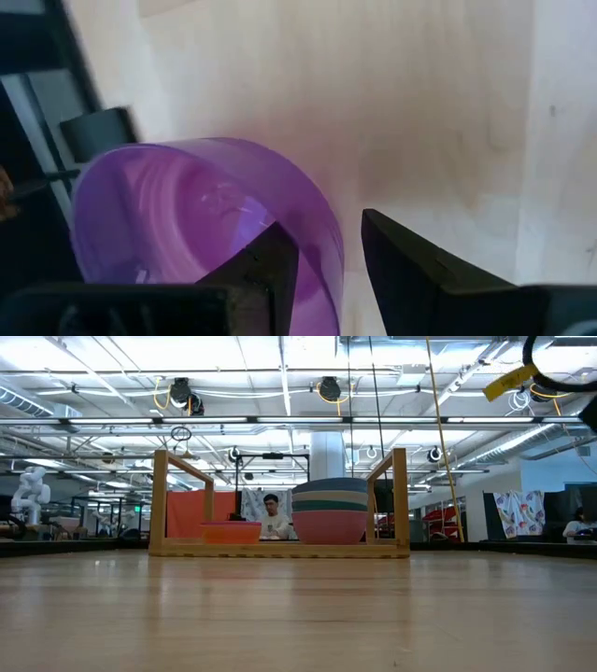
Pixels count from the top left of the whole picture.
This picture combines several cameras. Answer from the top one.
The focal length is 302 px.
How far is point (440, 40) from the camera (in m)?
0.095
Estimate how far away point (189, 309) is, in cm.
3.5
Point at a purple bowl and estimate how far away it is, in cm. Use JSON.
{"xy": [187, 215], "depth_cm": 16.0}
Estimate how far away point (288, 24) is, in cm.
11.4
